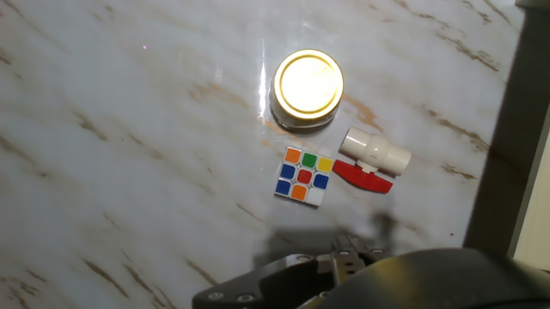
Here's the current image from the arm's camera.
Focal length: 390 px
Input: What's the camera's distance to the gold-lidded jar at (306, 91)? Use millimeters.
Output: Approximately 393 millimeters.
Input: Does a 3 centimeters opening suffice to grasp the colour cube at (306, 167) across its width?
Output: No
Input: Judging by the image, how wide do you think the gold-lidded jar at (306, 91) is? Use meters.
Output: Around 0.073 meters, I'd say.
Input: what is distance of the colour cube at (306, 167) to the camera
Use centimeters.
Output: Its depth is about 42.6 centimeters.
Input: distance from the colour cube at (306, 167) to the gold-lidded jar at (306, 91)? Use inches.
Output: Around 3.4 inches.
